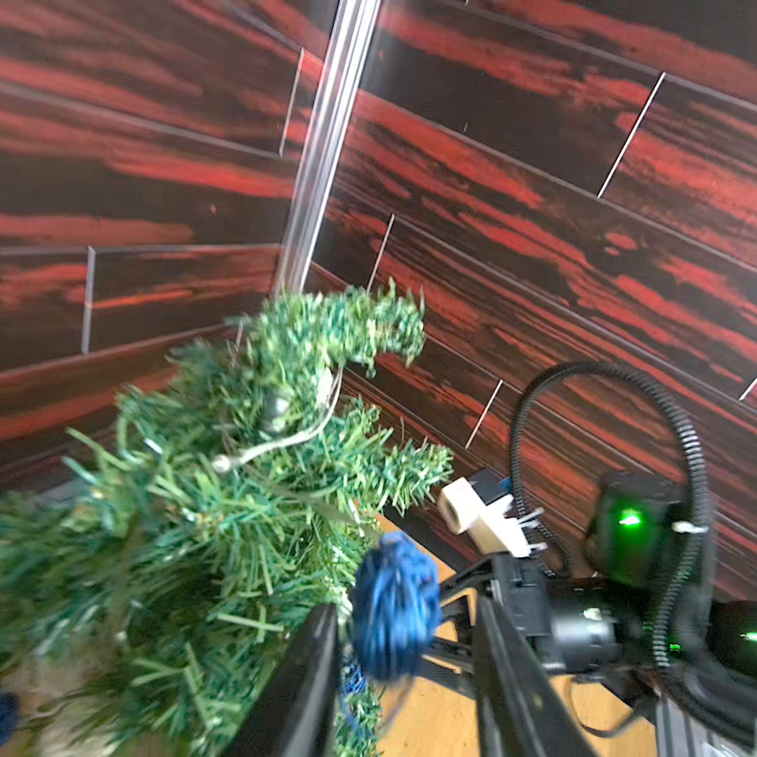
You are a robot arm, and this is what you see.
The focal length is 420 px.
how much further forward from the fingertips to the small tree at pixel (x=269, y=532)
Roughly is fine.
6 cm.
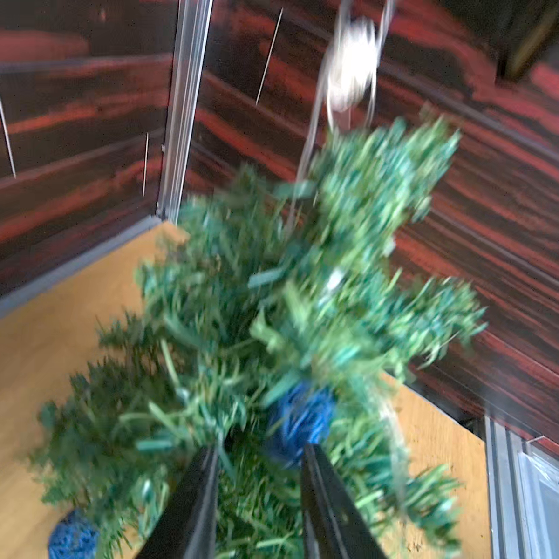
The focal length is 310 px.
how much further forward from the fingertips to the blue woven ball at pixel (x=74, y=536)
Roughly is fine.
4 cm.
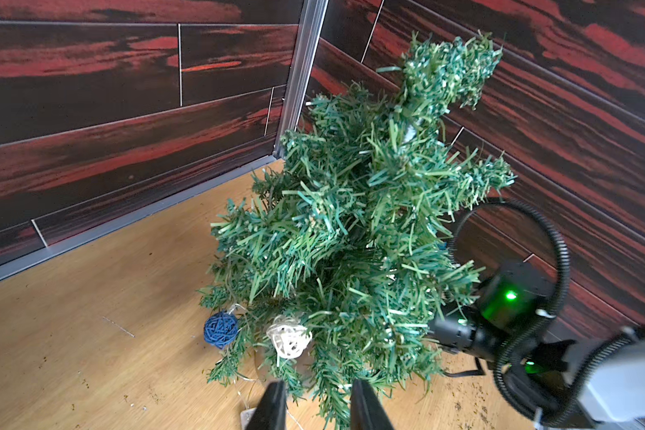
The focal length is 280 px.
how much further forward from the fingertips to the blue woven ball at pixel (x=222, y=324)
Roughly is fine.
13 cm.
